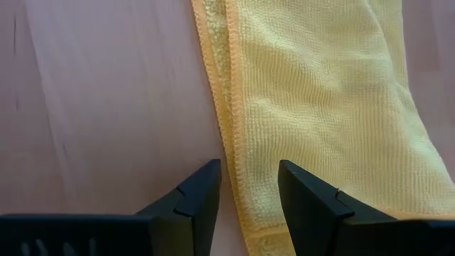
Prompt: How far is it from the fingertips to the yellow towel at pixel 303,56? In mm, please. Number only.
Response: 72

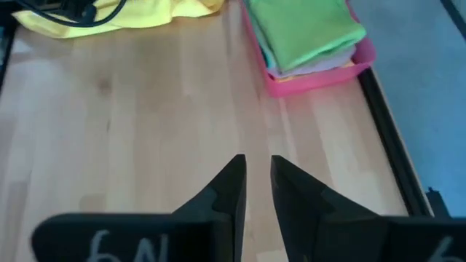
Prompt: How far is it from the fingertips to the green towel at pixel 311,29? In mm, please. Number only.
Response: 383

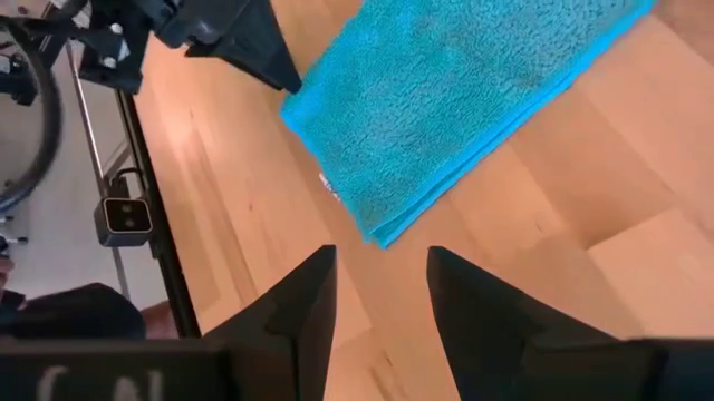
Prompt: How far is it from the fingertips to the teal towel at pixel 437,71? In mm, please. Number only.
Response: 177

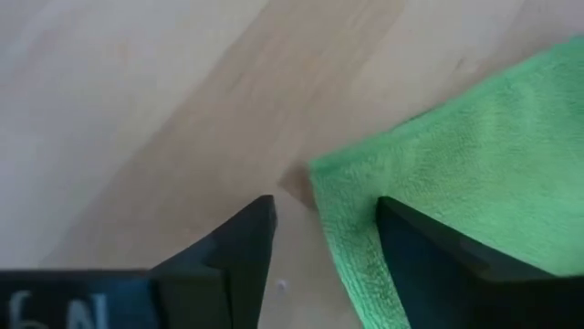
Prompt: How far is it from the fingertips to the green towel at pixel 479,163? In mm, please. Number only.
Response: 76

